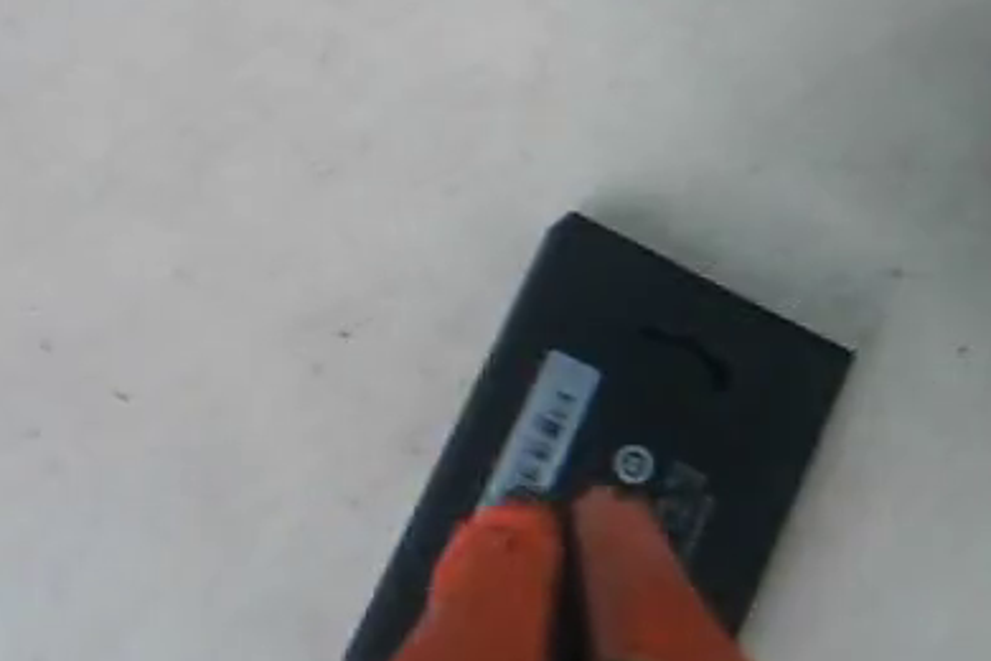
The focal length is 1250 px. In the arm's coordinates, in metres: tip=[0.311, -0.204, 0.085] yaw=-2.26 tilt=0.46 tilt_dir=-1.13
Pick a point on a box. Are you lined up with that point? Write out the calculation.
Box: pixel (694, 405)
Where the gripper would land: (478, 482)
Gap right in the picture: about 0.034 m
Gap up in the picture: about 0.011 m
Picture right, in the arm's axes = (cos(yaw), sin(yaw)) = (cos(-2.26), sin(-2.26)) = (-0.636, -0.772)
Picture up, in the arm's axes = (-sin(yaw), cos(yaw)) = (0.772, -0.636)
Move = gap right * picture right + gap up * picture up = 0.034 * (-0.636, -0.772) + 0.011 * (0.772, -0.636) = (-0.013, -0.033) m
New position = tip + move = (0.311, -0.204) + (-0.013, -0.033) = (0.298, -0.237) m
Length of the move = sqrt((-0.013)^2 + (-0.033)^2) = 0.035 m
Lined up (within 0.02 m)? 0.035 >= 0.02, so no
